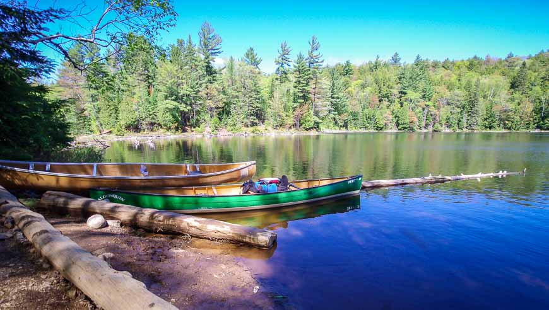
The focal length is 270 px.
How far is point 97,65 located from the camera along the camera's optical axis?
10047 millimetres

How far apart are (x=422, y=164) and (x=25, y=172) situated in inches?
1083

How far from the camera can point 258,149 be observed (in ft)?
118

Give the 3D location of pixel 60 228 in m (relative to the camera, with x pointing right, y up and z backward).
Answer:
(-5.17, -1.77, -6.44)

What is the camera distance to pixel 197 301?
471cm

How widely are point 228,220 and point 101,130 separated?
57.2 m

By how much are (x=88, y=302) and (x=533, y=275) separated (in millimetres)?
10130

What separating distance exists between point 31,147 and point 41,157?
1843 millimetres

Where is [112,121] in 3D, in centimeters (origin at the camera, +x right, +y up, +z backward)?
(-3414, 712, -5634)

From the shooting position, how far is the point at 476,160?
88.5 feet

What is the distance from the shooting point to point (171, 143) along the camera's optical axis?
43188 millimetres

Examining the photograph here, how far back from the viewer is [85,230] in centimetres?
662

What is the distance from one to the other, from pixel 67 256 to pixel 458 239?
10.9 m

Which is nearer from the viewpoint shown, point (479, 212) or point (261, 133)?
point (479, 212)

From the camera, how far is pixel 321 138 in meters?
53.4

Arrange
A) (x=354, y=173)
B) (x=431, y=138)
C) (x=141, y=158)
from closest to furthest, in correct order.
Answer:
(x=354, y=173)
(x=141, y=158)
(x=431, y=138)

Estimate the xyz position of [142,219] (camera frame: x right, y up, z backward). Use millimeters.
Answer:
(-3848, -1883, -7777)

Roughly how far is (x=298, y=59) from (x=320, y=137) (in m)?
26.5

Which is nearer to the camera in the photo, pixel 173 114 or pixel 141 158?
pixel 141 158

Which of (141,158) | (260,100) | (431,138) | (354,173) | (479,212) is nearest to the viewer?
(479,212)

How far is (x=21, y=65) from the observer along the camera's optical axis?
944 centimetres

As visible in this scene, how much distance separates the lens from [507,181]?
59.5ft

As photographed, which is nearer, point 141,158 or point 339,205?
point 339,205
